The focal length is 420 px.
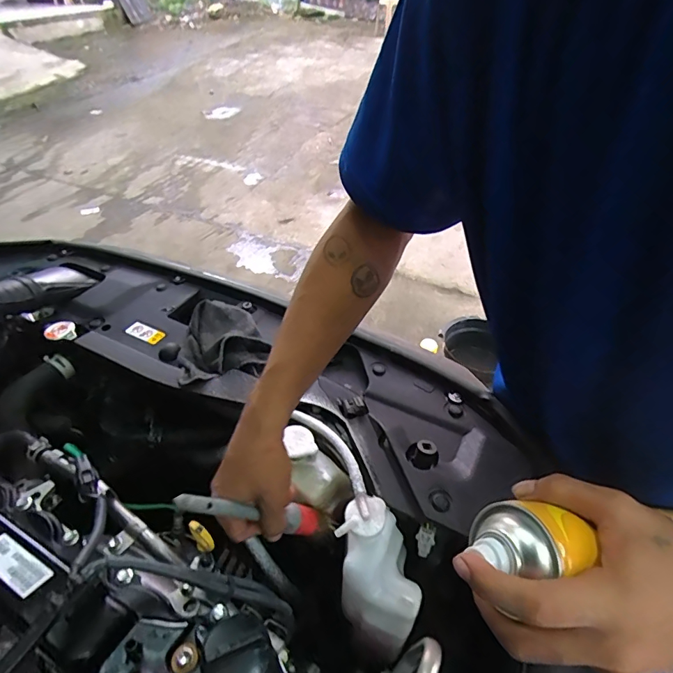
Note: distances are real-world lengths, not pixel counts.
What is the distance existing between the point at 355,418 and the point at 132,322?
0.411 m

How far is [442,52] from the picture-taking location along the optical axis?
24.8cm

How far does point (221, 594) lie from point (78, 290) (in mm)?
586

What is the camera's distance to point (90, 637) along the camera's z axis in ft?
1.164

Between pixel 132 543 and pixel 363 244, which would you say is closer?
pixel 363 244

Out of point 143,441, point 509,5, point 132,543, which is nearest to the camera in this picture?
point 509,5

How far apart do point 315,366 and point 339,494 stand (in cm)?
20.6

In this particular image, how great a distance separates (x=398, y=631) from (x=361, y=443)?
197 millimetres

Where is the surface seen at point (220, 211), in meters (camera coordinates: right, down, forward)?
(-0.740, -0.798, 2.691)

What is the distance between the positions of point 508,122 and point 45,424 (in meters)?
0.829

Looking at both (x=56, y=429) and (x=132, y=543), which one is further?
(x=56, y=429)

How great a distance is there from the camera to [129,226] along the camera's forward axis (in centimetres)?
256.7

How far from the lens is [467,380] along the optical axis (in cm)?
59.4

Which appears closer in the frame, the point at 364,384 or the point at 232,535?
the point at 232,535

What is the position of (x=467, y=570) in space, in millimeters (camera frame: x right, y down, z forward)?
(73, 130, 234)

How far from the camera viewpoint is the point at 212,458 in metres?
0.626

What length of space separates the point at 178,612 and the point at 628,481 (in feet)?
1.435

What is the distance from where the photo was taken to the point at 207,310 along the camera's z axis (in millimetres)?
659

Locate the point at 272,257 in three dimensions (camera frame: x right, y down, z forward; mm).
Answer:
(-348, -427, 2278)

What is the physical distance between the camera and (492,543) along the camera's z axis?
0.815ft

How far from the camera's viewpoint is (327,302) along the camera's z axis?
0.397 m

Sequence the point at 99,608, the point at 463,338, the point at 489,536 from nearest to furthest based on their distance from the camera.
the point at 489,536, the point at 99,608, the point at 463,338

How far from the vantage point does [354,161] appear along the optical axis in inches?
14.48
